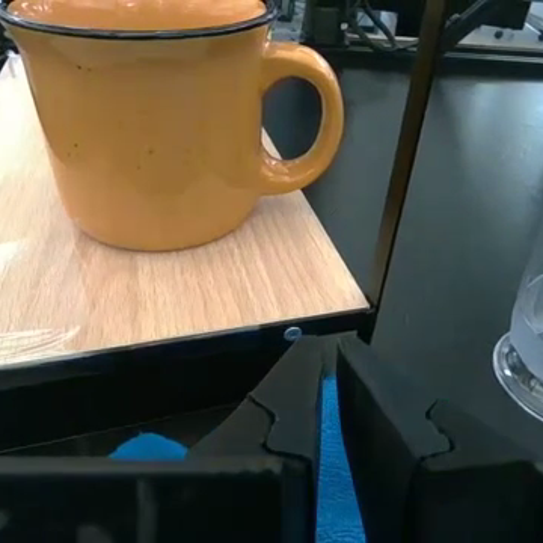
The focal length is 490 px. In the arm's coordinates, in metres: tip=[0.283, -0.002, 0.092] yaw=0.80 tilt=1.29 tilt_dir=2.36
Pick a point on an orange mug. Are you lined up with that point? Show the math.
Orange mug: at (154, 70)
Where the gripper would land if lowered straight down: below the picture
Error right in the picture ~ -0.057 m
Error up in the picture ~ 0.101 m
Picture right, in the arm's axes = (cos(yaw), sin(yaw)) = (cos(0.80), sin(0.80)) = (0.697, 0.717)
Picture up, in the arm's axes = (-sin(yaw), cos(yaw)) = (-0.717, 0.697)
Move = error right * picture right + error up * picture up = -0.057 * (0.697, 0.717) + 0.101 * (-0.717, 0.697) = (-0.112, 0.030) m
Target = tip + move = (0.283, -0.002) + (-0.112, 0.030) = (0.171, 0.028) m
Length of the move = sqrt((-0.112)**2 + 0.030**2) = 0.116 m
Lined up (within 0.02 m)? 0.116 >= 0.02, so no
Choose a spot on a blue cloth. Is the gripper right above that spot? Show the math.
Blue cloth: at (148, 447)
Where the gripper would land if lowered straight down: below the picture
Error right in the picture ~ -0.054 m
Error up in the picture ~ 0.027 m
Picture right, in the arm's axes = (cos(yaw), sin(yaw)) = (cos(0.80), sin(0.80)) = (0.697, 0.717)
Picture up, in the arm's axes = (-sin(yaw), cos(yaw)) = (-0.717, 0.697)
Move = error right * picture right + error up * picture up = -0.054 * (0.697, 0.717) + 0.027 * (-0.717, 0.697) = (-0.057, -0.020) m
Target = tip + move = (0.283, -0.002) + (-0.057, -0.020) = (0.226, -0.022) m
Length of the move = sqrt((-0.057)**2 + (-0.020)**2) = 0.060 m
Lined up (within 0.02 m)? 0.060 >= 0.02, so no
